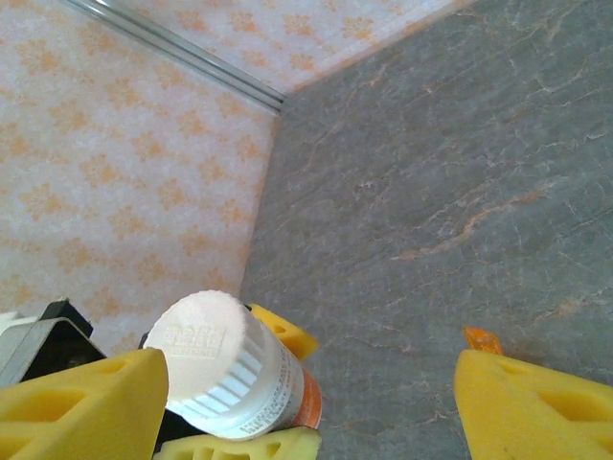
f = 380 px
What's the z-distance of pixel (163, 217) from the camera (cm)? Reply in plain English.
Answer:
Pixel (163, 217) sits 68.7 centimeters from the camera.
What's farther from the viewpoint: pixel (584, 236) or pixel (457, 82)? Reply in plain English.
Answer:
Out of pixel (584, 236) and pixel (457, 82), the one further from the camera is pixel (457, 82).
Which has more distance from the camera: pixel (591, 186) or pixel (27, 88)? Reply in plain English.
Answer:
Looking at pixel (27, 88) and pixel (591, 186), the one further back is pixel (27, 88).
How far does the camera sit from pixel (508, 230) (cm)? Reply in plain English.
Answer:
The distance between the lens and pixel (508, 230) is 34.2 centimeters.
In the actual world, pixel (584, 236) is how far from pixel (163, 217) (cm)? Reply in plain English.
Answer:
Measured in 3D, the distance from pixel (584, 236) to pixel (163, 217) is 62.8 centimeters.
